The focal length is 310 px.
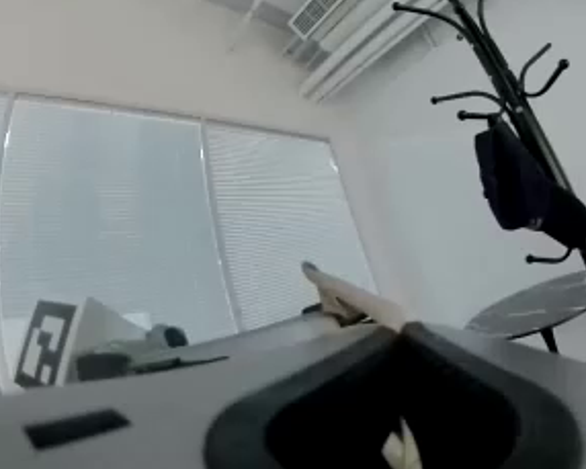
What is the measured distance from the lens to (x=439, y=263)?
6.807 feet

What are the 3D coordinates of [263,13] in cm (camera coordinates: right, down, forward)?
(-38.9, -195.0, 243.2)

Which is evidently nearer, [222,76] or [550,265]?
[550,265]

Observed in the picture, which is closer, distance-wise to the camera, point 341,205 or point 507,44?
point 507,44

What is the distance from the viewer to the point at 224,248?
183.1cm

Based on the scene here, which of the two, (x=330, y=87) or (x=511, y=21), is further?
(x=330, y=87)

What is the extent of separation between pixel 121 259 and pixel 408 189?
190.7 cm

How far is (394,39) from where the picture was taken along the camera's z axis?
193.5cm

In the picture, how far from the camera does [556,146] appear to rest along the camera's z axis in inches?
51.60

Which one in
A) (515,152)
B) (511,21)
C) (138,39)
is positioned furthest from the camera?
(138,39)

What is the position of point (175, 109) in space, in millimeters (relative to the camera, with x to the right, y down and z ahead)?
(-776, -747, 1900)

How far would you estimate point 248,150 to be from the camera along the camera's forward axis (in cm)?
211.5

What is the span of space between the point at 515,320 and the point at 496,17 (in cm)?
200.9

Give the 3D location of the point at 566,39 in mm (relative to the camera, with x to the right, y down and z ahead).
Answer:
(1610, -1167, 1131)

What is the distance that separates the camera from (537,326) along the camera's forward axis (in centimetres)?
93.9

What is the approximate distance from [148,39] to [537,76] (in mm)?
2631

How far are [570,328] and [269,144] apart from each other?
91.86 inches

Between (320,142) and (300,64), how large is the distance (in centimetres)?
85.3

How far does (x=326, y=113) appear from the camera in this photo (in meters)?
2.640

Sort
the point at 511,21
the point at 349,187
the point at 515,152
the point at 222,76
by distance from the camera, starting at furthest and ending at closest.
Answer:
the point at 349,187 → the point at 222,76 → the point at 511,21 → the point at 515,152

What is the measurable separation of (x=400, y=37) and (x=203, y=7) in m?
1.666

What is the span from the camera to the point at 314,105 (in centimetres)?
259.4

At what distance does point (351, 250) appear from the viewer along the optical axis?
2.318m
